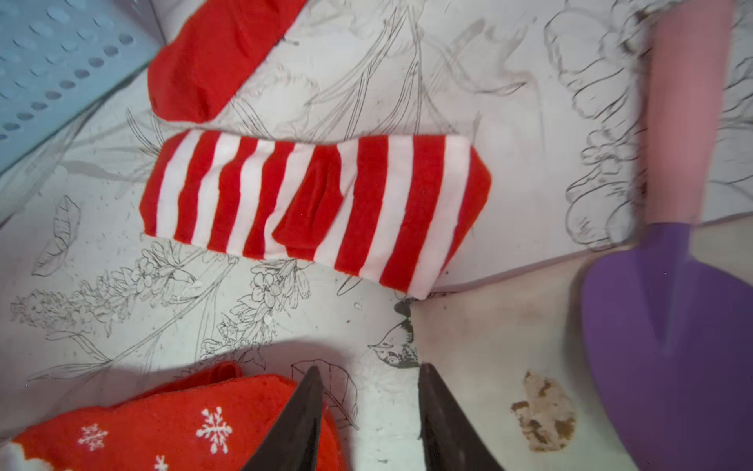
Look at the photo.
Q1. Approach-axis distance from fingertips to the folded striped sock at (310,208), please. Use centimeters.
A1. Still 8.0 centimetres.

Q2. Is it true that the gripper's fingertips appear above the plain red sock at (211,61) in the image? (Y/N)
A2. N.

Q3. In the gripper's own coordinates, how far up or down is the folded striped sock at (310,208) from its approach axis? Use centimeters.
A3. Move the gripper 3.1 centimetres up.

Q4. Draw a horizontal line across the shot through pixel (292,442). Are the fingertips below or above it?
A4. The fingertips appear above pixel (292,442) in the shot.

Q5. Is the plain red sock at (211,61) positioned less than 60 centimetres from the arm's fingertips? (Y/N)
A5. Y

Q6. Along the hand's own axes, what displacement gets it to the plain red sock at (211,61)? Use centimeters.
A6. The gripper should go 12.3 centimetres left, 10.6 centimetres up and 17.1 centimetres forward.

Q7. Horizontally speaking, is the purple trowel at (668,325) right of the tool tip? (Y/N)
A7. Y

